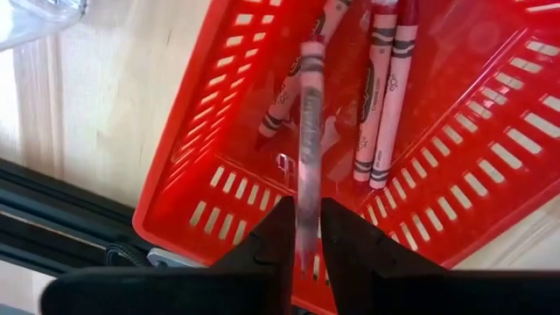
Determine the left-right offset of the red crayon at x=407, y=21 from the fingertips.
A: 4 cm to the right
B: 4 cm to the left
A
The red basket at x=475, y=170, left of the hand or right of it?
A: right
B: left
A
Would the red crayon at x=407, y=21 remain out ahead of the end effector after it moves 1 cm forward?
A: No
B: Yes
B
Tell me the up/down offset of the red crayon at x=407, y=21 relative to the end effector's line of sight in the wrist image.
A: 7 cm down
B: 7 cm up
B
